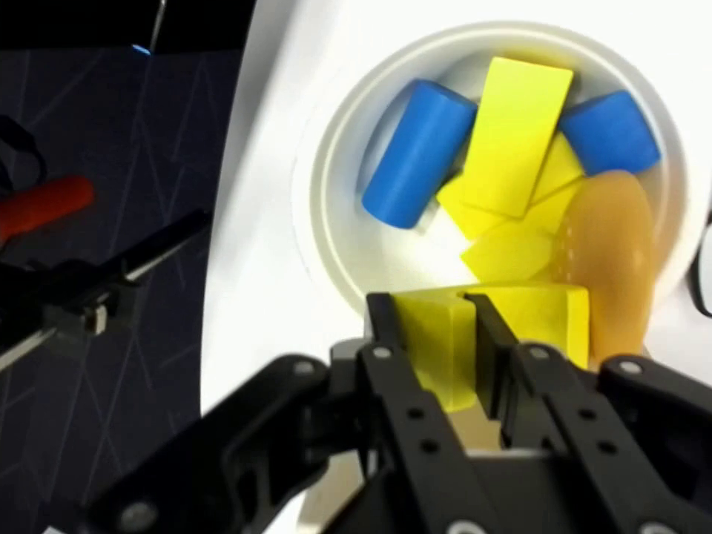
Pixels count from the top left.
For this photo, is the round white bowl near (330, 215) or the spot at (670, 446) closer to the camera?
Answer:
The spot at (670, 446), it seems.
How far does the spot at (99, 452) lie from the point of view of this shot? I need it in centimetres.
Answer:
144.5 centimetres from the camera.
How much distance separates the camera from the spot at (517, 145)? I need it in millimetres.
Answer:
About 226 millimetres from the camera.
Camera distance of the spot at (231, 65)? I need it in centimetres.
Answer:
That's 100.5 centimetres.
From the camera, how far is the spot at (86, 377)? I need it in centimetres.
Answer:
134.3 centimetres or so.
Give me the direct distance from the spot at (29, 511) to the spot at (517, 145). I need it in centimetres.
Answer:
I get 190.8 centimetres.
